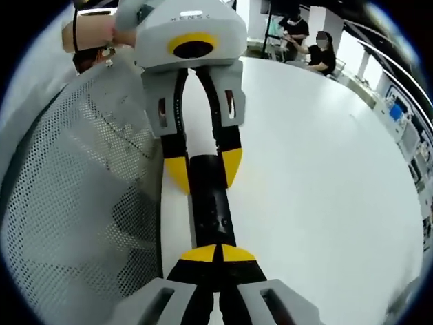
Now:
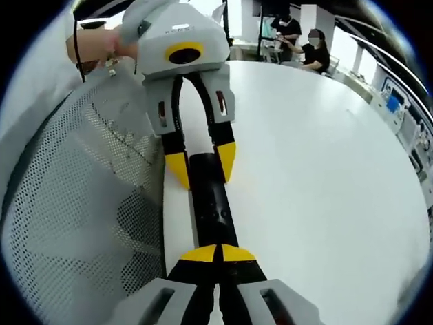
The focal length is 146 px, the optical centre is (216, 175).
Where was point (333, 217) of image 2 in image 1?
[331, 225]
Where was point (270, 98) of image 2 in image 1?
[275, 97]
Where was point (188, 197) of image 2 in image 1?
[188, 197]
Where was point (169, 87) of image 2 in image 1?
[171, 82]
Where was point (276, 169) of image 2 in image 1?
[278, 172]
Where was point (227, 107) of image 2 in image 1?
[236, 109]
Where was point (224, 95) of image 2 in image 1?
[234, 95]
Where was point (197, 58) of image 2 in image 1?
[208, 52]
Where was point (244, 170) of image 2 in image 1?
[246, 171]
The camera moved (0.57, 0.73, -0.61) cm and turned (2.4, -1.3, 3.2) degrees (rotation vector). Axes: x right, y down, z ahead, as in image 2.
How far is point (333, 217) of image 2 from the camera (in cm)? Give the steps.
In image 1: (331, 225)
Lens distortion: too large to triangulate
Depth by eye ~ 14.0 cm
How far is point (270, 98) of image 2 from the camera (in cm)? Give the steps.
In image 1: (275, 97)
Lens distortion: too large to triangulate
Depth by eye ~ 30.3 cm
